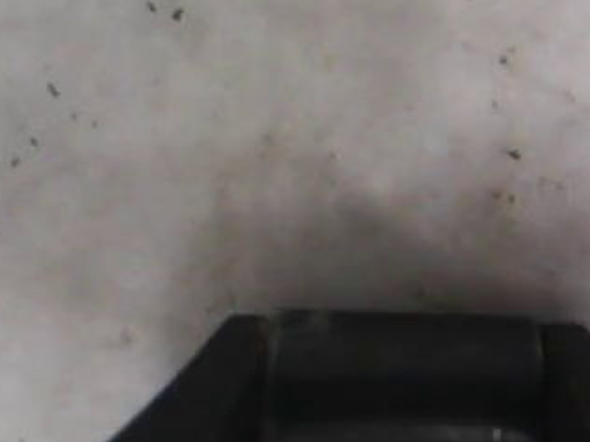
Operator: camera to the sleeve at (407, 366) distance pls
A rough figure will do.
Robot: Somewhere near 11 cm.
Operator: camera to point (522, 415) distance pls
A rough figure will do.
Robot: About 11 cm.
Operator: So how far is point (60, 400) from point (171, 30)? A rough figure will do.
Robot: About 5 cm apart.
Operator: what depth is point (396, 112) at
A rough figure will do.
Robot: 12 cm from the camera.
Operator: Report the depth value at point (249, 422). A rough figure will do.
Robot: Estimated at 10 cm.
